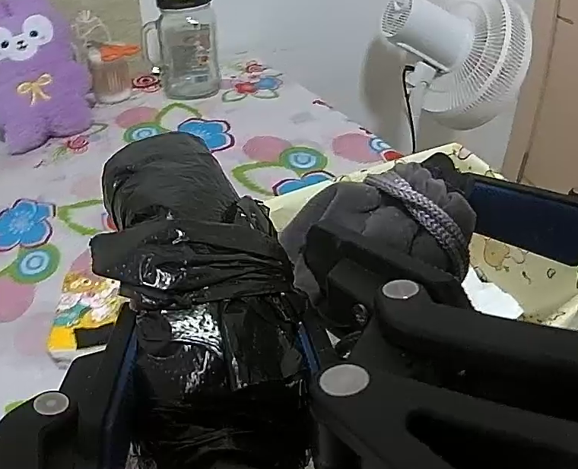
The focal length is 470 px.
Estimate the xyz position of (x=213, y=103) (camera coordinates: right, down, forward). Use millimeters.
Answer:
(-95, -168, 580)

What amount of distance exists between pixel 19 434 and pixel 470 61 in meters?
0.84

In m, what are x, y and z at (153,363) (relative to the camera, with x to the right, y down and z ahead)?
(-0.027, 0.027, 0.089)

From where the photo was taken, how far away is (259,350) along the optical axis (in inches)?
3.66

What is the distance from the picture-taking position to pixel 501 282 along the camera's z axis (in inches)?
12.06

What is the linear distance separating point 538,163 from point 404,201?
4.414ft

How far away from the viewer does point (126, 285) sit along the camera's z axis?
0.300 feet

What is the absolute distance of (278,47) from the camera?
2.544ft

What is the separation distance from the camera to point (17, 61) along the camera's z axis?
1.512 ft

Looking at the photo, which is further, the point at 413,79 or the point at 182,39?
the point at 413,79

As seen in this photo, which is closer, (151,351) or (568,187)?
(151,351)

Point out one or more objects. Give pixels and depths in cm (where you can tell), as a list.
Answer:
- purple plush (30,68): 46.9 cm
- yellow fabric bin (546,266)

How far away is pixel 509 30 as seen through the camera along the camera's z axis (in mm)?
667

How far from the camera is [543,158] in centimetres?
122.2

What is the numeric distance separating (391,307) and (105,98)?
607 millimetres

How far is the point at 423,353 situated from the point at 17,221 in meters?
0.43

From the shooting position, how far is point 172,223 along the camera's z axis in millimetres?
103

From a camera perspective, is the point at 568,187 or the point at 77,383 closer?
the point at 77,383
